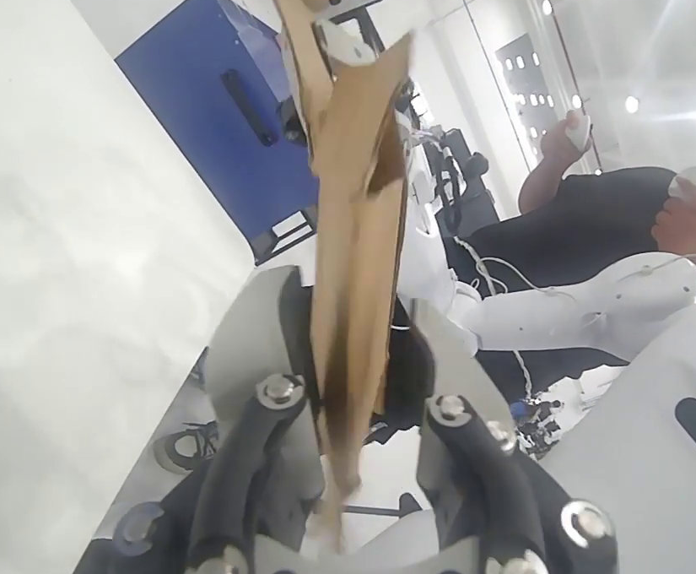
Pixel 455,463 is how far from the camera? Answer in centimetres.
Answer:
7.8
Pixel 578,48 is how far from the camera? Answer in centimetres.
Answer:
607.6
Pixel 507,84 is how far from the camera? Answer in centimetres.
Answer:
664.6
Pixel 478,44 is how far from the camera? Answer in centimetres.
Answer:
660.4
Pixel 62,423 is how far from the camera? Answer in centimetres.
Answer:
30.7
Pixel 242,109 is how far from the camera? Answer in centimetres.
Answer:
75.2
